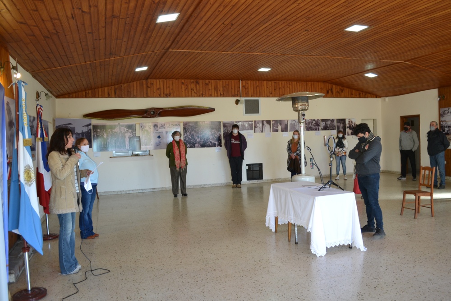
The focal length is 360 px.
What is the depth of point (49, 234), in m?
5.113
